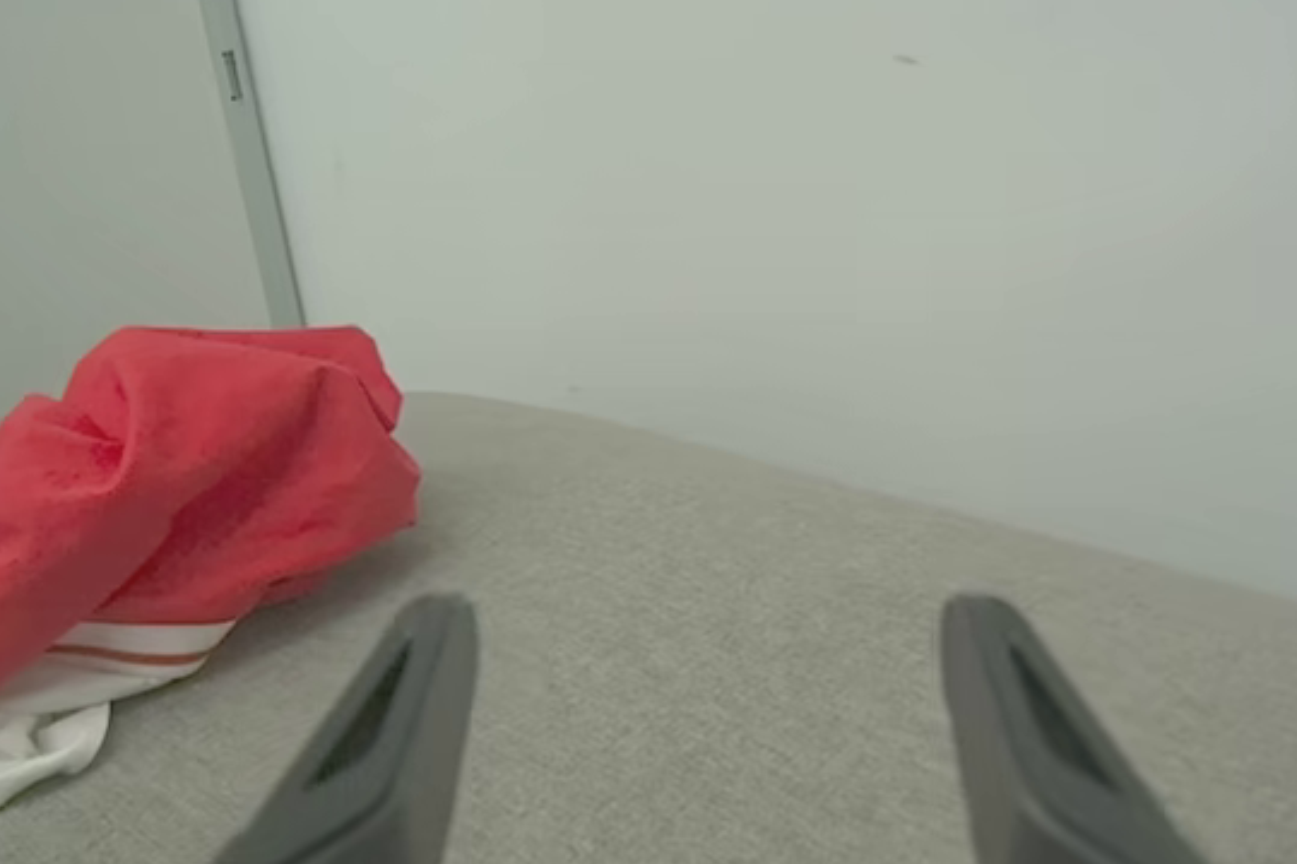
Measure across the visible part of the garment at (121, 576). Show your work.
Real size ~ 9.5 cm
Edges: (5, 418), (192, 672)
Size in the image = sqrt((192 - 5)**2 + (672 - 418)**2) = 315 px
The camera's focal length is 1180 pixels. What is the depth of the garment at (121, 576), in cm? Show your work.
Distance from the camera = focal length * real size / size in the image = 1180 * 9.5 / 315 = 35.6 cm
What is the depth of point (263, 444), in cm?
38.5
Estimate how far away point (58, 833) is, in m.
0.314
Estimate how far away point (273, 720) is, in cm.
35.4
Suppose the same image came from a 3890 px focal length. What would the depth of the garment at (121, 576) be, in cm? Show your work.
Distance from the camera = focal length * real size / size in the image = 3890 * 9.5 / 315 = 117.3 cm
